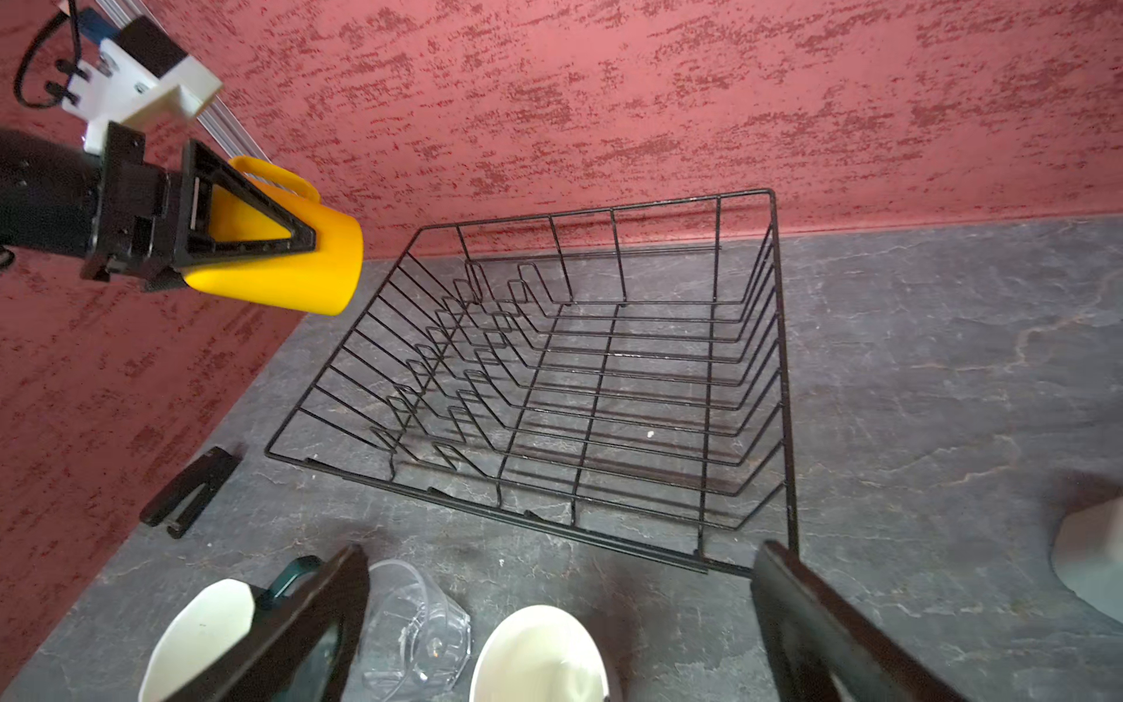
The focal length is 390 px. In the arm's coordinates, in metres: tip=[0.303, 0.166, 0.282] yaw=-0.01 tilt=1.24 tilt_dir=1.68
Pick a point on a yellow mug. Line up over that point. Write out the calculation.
Yellow mug: pixel (273, 285)
Going straight down, the gripper lands at: (675, 685)
Error right in the image ≈ -0.220 m
Error up in the image ≈ 0.196 m
Image right, in the arm's axes = (cos(yaw), sin(yaw)) = (cos(-0.01), sin(-0.01)) = (1.000, -0.010)
Image up, in the arm's axes = (-sin(yaw), cos(yaw)) = (0.010, 1.000)
Move = error right × image right + error up × image up = -0.220 × (1.000, -0.010) + 0.196 × (0.010, 1.000) = (-0.218, 0.198) m
Goal = tip + move = (0.303, 0.166) + (-0.218, 0.198) = (0.085, 0.364) m
Length of the move = √((-0.218)² + 0.198²) = 0.294 m
Lined up before the move (within 0.02 m)? 0.294 ≥ 0.02, so no
